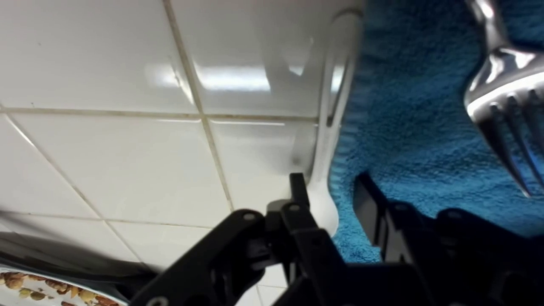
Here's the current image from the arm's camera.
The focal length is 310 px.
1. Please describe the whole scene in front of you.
A white tiled surface fills the left side and a blue, towel-like cloth covers the right. A slim white utensil lies along the edge of the cloth, and a shiny metal fork rests on the cloth near the right side. My black gripper is at the bottom, and something with a brown and white pattern shows in the lower left corner.
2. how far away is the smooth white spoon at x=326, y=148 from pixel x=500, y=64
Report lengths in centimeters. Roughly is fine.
8
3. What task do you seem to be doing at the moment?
I seem to be reaching to pick up a white utensil.
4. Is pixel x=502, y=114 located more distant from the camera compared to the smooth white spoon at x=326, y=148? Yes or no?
no
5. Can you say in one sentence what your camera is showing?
A black gripper is over a white spoon-like utensil lying where white tiles meet a blue cloth, with a metal fork on the cloth.
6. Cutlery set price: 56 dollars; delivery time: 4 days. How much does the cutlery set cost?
56 dollars
